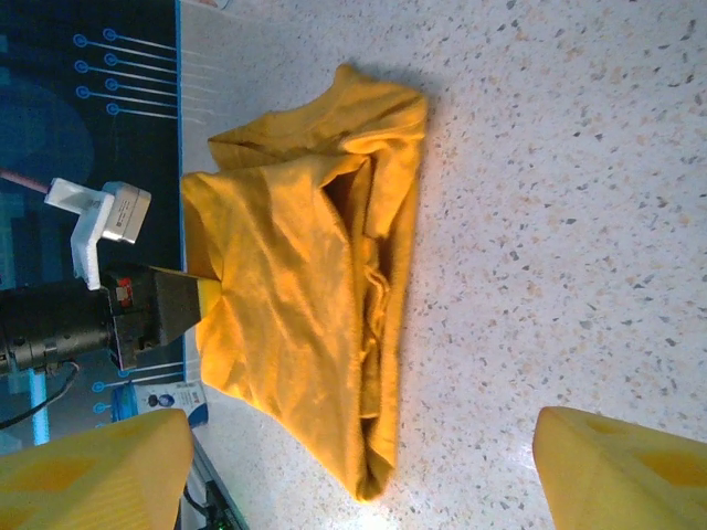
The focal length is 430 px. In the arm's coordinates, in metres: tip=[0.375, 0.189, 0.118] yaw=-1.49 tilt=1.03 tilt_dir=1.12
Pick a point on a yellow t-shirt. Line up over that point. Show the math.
Yellow t-shirt: pixel (298, 298)
Going straight down, the gripper lands at: (607, 362)
Error right in the image: about -0.196 m
Error up in the image: about 0.013 m
Image right, in the arm's axes = (cos(yaw), sin(yaw)) = (cos(-1.49), sin(-1.49)) = (0.081, -0.997)
Image up, in the arm's axes = (-sin(yaw), cos(yaw)) = (0.997, 0.081)
Move = error right * image right + error up * image up = -0.196 * (0.081, -0.997) + 0.013 * (0.997, 0.081) = (-0.003, 0.196) m
Target = tip + move = (0.375, 0.189) + (-0.003, 0.196) = (0.372, 0.385) m
Length of the move = sqrt((-0.003)^2 + 0.196^2) = 0.196 m
Lined up before the move (within 0.02 m)? 0.196 >= 0.02, so no
